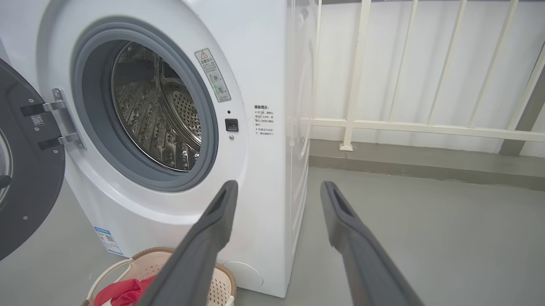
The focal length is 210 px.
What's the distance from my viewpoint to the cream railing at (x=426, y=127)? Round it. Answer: about 103 cm
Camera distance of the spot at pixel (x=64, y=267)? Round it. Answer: about 62 cm
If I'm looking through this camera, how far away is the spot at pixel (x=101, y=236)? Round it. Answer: about 61 cm
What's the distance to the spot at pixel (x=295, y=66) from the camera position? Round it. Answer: about 32 cm
